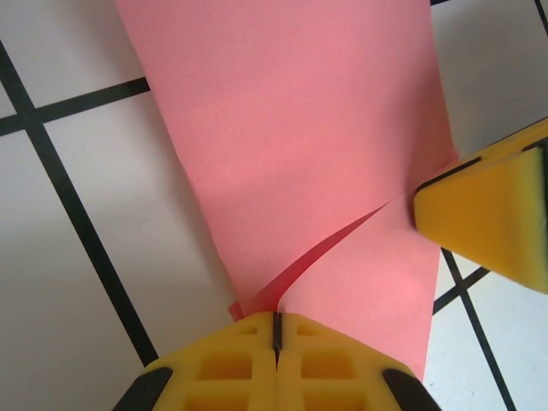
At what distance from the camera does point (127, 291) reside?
0.08m

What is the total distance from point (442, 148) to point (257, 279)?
3.19 inches

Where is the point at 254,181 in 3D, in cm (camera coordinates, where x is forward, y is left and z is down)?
(9.5, 0.5, -0.7)

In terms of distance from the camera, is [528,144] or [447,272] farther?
[447,272]

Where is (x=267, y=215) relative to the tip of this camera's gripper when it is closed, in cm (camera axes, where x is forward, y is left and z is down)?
(0.2, 0.3, -3.2)

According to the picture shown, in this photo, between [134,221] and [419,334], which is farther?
[419,334]

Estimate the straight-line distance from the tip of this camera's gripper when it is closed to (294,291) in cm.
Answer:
1.2

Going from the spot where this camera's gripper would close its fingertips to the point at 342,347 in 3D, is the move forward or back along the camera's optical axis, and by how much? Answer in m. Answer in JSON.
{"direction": "back", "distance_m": 0.022}

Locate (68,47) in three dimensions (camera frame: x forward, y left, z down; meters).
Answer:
(0.084, 0.051, -0.040)

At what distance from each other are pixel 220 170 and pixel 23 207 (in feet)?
0.15

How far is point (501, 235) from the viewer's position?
0.09 m

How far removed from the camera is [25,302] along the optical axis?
7.7cm

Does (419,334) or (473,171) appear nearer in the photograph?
(473,171)

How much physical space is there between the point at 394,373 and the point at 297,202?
5.1 cm

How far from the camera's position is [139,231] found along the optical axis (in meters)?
0.09

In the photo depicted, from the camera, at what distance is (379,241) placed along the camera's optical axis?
0.351ft

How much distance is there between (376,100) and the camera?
0.11m

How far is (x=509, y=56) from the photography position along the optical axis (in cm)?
14.0

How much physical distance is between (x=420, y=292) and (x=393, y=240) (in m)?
0.02

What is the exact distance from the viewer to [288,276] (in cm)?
9.7

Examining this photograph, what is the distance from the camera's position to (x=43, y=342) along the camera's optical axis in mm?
78

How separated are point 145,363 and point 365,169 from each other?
83mm

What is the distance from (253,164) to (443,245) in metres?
0.06

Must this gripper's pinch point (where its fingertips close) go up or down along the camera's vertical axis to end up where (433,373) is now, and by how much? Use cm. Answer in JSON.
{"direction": "down", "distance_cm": 2.3}

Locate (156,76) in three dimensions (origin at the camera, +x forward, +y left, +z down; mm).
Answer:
(87, 30, -34)
